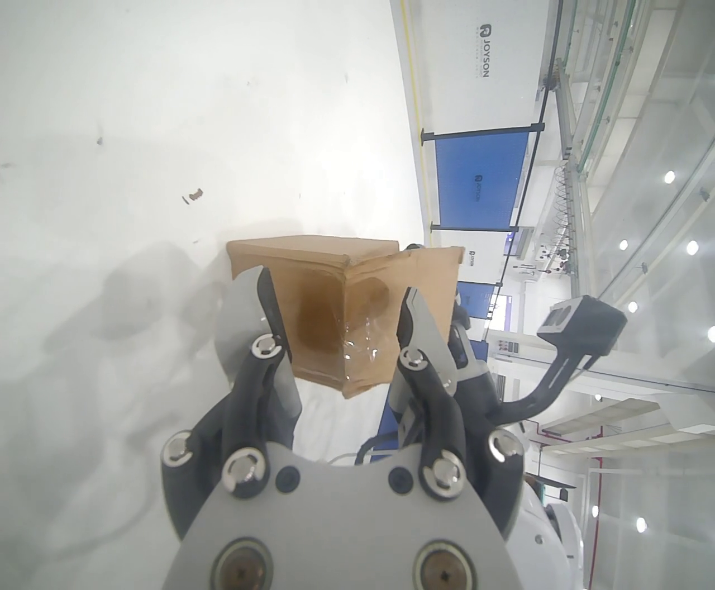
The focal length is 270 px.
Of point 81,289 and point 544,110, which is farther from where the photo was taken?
point 544,110

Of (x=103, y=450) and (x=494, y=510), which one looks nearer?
(x=494, y=510)

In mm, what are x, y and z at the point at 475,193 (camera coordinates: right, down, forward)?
(1623, -1285, 3350)

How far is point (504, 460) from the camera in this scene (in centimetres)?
6.8

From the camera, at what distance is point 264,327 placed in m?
0.101

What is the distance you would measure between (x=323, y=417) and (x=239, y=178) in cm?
25.4

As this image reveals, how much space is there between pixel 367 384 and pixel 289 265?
81 millimetres

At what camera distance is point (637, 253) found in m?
4.218

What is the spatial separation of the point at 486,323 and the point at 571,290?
1.894 metres

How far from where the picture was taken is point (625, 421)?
16.622 feet

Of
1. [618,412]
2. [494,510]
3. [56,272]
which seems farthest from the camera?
[618,412]

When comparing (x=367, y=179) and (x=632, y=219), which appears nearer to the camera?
(x=367, y=179)

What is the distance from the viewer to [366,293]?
13.9cm

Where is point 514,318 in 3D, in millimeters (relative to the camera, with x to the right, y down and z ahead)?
(3920, 545, 6188)

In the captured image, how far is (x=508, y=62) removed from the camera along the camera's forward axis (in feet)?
7.002

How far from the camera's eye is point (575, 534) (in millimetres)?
185

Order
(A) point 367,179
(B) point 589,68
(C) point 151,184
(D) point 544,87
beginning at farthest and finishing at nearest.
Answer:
(B) point 589,68 → (D) point 544,87 → (A) point 367,179 → (C) point 151,184

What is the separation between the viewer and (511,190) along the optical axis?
3131 mm

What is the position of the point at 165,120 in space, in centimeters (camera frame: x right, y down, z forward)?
(-8.3, -7.9, 11.6)

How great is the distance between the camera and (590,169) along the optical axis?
4923mm

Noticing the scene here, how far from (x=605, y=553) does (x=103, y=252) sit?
8239 millimetres

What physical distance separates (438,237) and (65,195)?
4543 millimetres

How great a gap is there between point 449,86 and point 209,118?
3.226 m
